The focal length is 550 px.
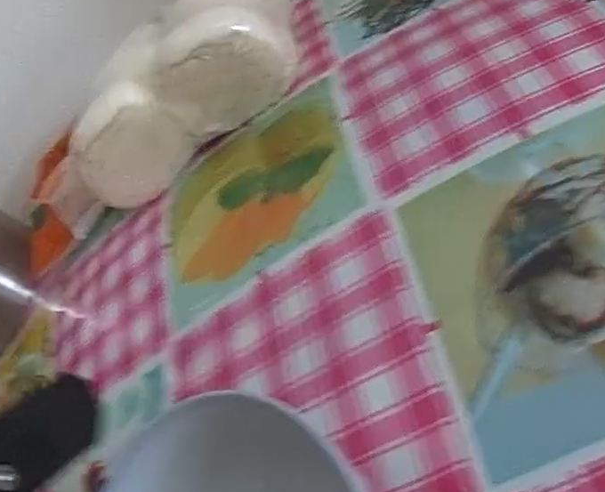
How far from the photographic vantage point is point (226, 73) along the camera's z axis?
0.29 meters

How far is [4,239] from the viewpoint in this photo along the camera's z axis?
1.416 feet

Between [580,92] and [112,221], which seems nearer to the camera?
[580,92]

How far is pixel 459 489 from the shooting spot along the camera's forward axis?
14.3 centimetres

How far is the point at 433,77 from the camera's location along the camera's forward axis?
0.25 m

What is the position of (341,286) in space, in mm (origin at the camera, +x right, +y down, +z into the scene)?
(15, 16, 212)

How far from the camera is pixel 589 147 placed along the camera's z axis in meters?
0.18

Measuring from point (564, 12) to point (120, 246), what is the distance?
0.28m

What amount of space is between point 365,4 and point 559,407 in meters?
0.29

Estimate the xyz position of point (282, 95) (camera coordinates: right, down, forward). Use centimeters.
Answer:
(-1.5, -8.8, 31.4)

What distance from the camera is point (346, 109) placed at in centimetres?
27.1

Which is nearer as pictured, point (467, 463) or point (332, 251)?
point (467, 463)

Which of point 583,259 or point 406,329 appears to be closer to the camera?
point 583,259

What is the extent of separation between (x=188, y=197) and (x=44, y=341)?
15.9 centimetres

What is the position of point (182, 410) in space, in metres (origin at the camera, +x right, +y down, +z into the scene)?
(-0.036, 0.045, 0.152)

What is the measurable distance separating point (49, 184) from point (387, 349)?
0.32 m

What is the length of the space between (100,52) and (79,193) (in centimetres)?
18.8

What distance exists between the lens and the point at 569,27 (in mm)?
217

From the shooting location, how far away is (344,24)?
332 mm

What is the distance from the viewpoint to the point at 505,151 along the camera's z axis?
19.8 cm

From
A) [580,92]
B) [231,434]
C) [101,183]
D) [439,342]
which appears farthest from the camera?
[101,183]

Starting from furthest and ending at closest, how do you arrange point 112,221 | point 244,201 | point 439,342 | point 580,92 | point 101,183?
1. point 112,221
2. point 101,183
3. point 244,201
4. point 580,92
5. point 439,342

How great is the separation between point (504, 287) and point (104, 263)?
0.880ft
